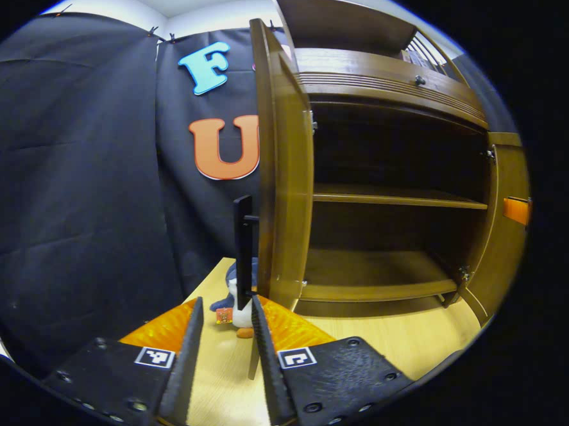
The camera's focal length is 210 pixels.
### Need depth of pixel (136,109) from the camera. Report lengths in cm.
It's about 48.9 centimeters away.

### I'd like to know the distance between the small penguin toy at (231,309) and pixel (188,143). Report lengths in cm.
Somewhere around 69.1 centimeters.

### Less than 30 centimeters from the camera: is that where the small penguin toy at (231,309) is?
Nope

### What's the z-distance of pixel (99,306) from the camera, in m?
0.404 meters, roughly.

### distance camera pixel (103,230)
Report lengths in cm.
About 44.4 centimeters.

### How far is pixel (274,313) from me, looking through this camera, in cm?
Estimated at 11.4 centimeters.

